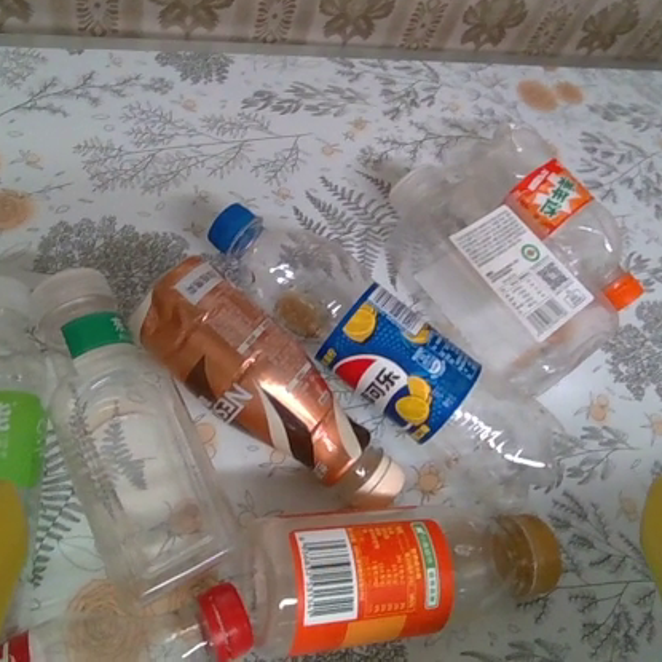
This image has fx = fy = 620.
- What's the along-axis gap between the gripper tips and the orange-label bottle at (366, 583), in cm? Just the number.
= 11.2
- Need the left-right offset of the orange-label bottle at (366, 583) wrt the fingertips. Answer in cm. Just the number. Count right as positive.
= 1.8
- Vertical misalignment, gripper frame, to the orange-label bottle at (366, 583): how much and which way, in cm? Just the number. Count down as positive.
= 16.0
